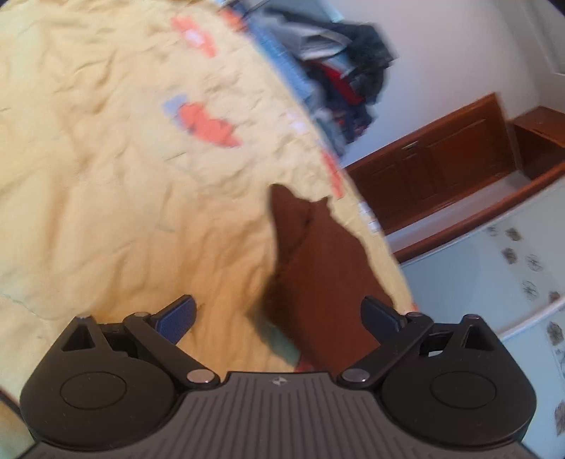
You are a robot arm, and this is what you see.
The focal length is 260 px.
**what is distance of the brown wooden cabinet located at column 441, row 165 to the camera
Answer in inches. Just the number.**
85.3

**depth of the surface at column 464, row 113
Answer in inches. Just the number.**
71.3

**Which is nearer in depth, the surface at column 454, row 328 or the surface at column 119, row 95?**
surface at column 454, row 328

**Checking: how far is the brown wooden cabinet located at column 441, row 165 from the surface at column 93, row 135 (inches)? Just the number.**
107.4

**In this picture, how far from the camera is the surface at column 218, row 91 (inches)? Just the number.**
11.3

